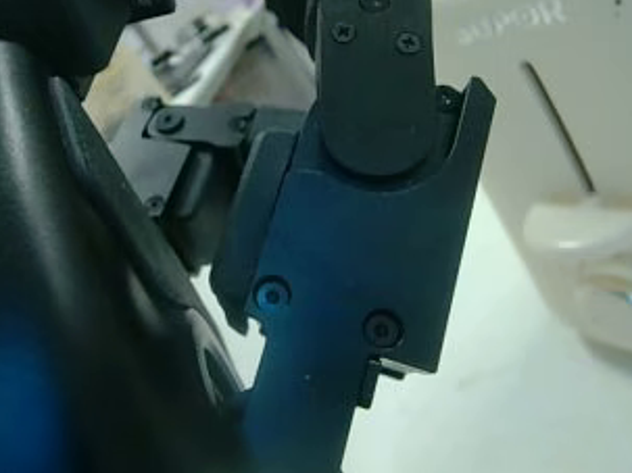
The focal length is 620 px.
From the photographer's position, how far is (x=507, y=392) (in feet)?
0.895

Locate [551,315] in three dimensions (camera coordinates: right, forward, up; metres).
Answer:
(0.103, 0.291, -0.035)

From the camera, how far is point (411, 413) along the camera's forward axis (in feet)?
0.938

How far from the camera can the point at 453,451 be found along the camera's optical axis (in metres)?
0.264

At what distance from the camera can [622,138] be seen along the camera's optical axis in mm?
178

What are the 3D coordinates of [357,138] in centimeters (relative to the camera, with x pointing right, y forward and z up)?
(0.4, 6.1, 1.0)

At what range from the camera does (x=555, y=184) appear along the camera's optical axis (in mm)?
202

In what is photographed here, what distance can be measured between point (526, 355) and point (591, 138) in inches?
5.01

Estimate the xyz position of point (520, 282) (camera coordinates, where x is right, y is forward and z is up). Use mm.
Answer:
(97, 312, -22)

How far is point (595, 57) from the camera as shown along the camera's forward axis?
0.166 metres

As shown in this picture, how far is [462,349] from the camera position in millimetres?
299

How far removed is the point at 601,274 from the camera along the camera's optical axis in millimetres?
209

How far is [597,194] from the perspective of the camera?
19.5 cm
